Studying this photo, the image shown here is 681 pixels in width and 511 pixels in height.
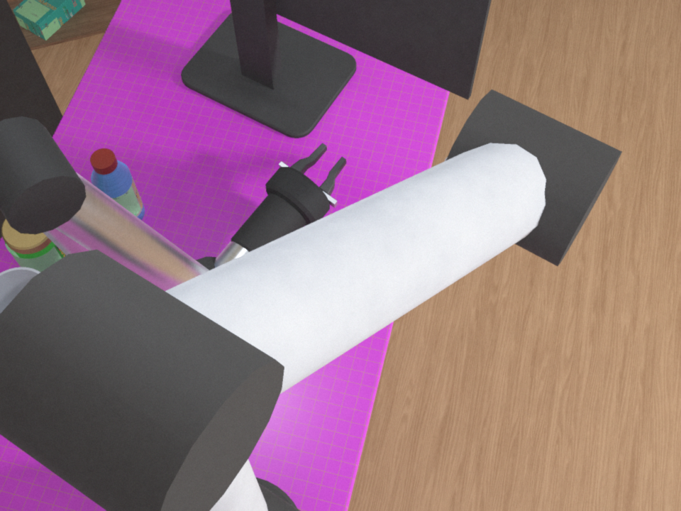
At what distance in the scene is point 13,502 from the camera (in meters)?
0.94

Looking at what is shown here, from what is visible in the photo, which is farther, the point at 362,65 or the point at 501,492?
the point at 501,492

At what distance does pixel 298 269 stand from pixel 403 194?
124 mm

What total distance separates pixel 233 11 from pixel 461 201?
62.5 centimetres

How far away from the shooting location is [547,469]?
5.957 feet

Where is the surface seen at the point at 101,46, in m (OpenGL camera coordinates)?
(-0.360, 0.314, -1.256)

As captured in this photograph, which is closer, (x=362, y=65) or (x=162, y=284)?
(x=162, y=284)

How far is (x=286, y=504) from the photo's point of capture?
82.3 cm

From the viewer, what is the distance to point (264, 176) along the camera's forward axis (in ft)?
3.77

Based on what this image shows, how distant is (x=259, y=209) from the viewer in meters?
1.01

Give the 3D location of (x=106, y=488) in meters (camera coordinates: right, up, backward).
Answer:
(-0.111, -0.110, -0.396)

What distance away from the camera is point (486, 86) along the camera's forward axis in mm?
2306

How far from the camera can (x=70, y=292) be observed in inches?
16.37

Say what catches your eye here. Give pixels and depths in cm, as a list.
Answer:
- monitor (326,69): 122.2 cm

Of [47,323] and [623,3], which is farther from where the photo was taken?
[623,3]

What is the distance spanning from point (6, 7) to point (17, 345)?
4.308 feet

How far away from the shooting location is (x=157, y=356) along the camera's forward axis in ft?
1.31

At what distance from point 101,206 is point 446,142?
1.53 m
